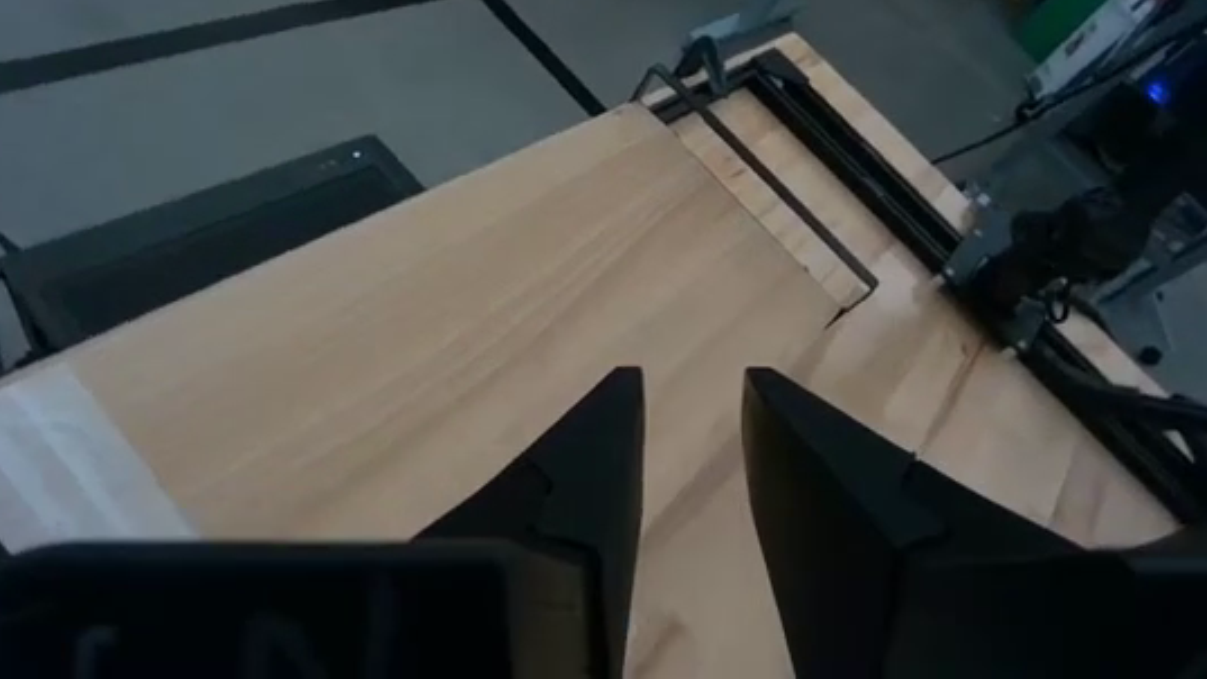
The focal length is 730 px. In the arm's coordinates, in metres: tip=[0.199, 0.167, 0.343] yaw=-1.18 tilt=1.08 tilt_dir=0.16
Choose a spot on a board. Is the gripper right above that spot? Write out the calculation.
Board: pixel (475, 320)
Going straight down, the gripper lands at: (427, 676)
Error right in the picture ≈ -0.005 m, after correcting for the viewing angle (in raw pixels, the point is right of the landing spot)
Error up in the picture ≈ 0.155 m
Picture right, in the arm's axes = (cos(yaw), sin(yaw)) = (cos(-1.18), sin(-1.18)) = (0.381, -0.925)
Picture up, in the arm's axes = (-sin(yaw), cos(yaw)) = (0.925, 0.381)
Move = error right × picture right + error up × picture up = -0.005 × (0.381, -0.925) + 0.155 × (0.925, 0.381) = (0.141, 0.064) m
New position = tip + move = (0.199, 0.167) + (0.141, 0.064) = (0.340, 0.231) m
Distance to move = √(0.141² + 0.064²) = 0.155 m
Lined up (within 0.02 m)? 0.155 ≥ 0.02, so no
